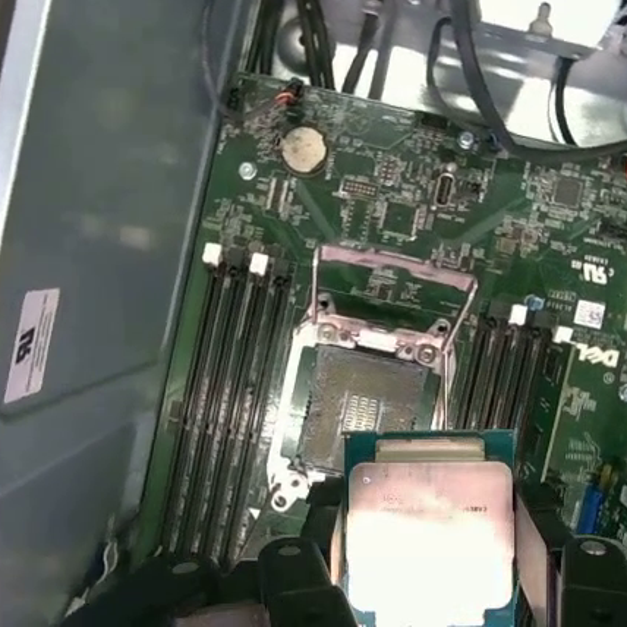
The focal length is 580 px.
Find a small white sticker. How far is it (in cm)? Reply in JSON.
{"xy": [40, 305], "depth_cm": 15.7}
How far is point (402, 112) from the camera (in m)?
0.27
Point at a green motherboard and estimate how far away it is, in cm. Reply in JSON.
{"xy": [602, 286], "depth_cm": 27.4}
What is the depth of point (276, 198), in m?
0.27
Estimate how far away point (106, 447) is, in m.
0.23
